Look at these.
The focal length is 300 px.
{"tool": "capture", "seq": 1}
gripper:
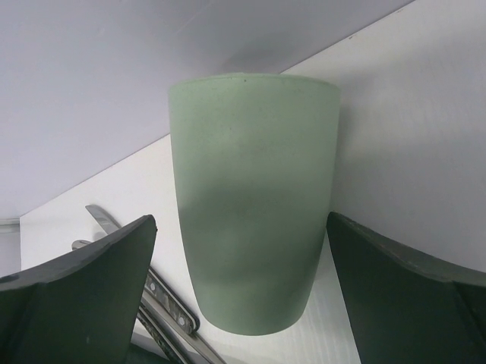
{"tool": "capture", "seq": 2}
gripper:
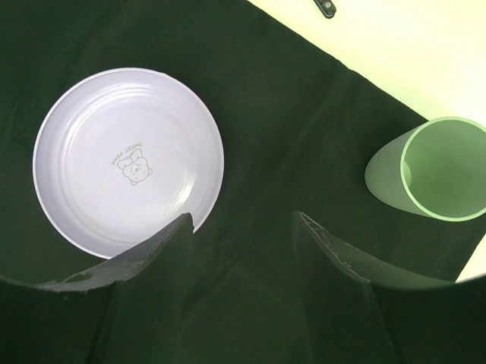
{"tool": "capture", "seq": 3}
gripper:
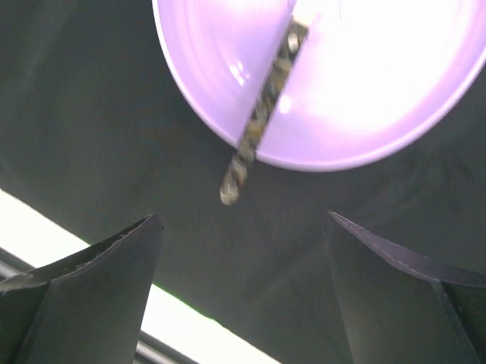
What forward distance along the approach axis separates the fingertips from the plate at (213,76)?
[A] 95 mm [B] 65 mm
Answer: A
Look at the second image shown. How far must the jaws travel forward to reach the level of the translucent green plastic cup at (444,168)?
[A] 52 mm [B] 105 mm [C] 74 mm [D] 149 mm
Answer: B
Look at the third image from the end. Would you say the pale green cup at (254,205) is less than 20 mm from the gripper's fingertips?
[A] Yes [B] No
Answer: B
